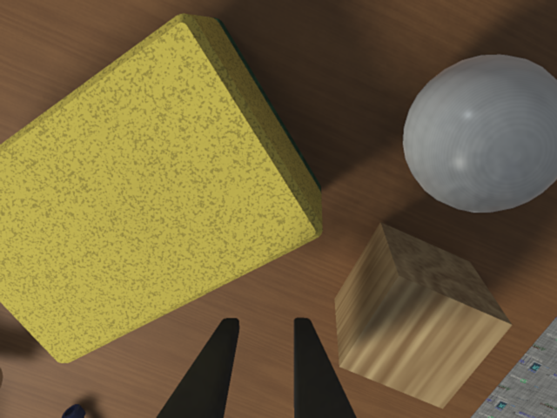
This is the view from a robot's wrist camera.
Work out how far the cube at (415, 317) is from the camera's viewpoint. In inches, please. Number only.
4.9
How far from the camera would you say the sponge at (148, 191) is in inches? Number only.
4.6
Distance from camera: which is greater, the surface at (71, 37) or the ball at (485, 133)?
surface at (71, 37)
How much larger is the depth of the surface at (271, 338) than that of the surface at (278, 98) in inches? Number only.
1.5
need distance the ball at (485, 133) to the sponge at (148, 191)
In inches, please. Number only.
3.4
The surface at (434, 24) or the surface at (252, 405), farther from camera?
surface at (252, 405)
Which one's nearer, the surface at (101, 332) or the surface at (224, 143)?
surface at (224, 143)
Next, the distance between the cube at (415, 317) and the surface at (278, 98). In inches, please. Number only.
3.2
